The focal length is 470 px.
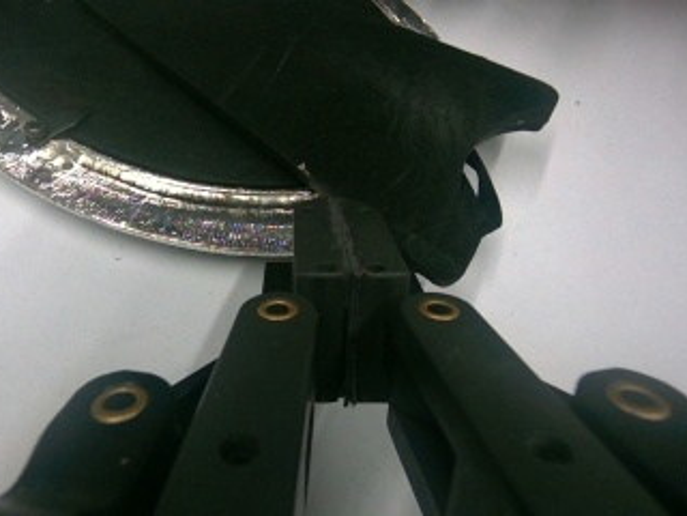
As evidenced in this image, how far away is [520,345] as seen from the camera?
112 mm

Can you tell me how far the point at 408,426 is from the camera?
6.8 cm

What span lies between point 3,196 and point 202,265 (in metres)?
0.053

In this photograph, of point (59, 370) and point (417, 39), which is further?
point (417, 39)

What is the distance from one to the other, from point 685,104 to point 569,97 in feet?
0.132

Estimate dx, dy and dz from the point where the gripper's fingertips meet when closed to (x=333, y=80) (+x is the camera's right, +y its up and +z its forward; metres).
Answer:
(0.002, 0.037, 0.001)

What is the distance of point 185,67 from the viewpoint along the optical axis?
0.108 metres

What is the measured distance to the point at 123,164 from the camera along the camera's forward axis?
9.6 centimetres

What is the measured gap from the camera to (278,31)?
11.7cm

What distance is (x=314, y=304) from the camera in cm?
7.0

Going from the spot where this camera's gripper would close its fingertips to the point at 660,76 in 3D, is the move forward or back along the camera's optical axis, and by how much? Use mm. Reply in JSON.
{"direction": "forward", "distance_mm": 58}

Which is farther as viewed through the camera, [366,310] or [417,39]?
[417,39]

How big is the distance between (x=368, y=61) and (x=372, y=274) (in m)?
0.066

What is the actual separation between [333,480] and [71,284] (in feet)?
0.230

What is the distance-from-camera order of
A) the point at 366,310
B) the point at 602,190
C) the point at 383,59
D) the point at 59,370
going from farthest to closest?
the point at 602,190 → the point at 383,59 → the point at 59,370 → the point at 366,310

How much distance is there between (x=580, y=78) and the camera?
0.158 m

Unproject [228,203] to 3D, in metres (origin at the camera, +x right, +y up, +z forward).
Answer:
(-0.024, 0.012, 0.097)

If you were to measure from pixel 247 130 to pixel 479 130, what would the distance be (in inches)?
2.02

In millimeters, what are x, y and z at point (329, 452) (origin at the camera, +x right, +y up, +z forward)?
(-3, -39, 94)

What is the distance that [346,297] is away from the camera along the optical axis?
6.9 centimetres

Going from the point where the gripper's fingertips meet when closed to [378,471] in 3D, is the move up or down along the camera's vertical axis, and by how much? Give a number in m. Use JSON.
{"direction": "down", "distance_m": 0.047}

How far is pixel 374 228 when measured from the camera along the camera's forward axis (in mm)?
82

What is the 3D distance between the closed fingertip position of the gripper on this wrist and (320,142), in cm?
2.1

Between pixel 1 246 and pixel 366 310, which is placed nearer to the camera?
pixel 366 310

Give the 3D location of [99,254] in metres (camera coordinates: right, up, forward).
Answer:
(-0.057, 0.001, 0.103)

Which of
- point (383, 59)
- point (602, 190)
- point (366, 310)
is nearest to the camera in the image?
point (366, 310)

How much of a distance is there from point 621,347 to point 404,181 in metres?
0.067
